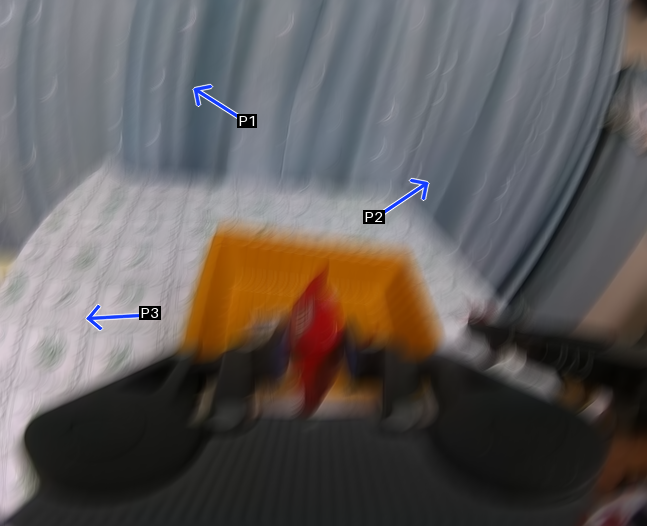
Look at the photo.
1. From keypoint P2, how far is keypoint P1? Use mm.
723
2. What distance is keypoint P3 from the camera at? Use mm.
287
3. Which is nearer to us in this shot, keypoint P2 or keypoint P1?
keypoint P1
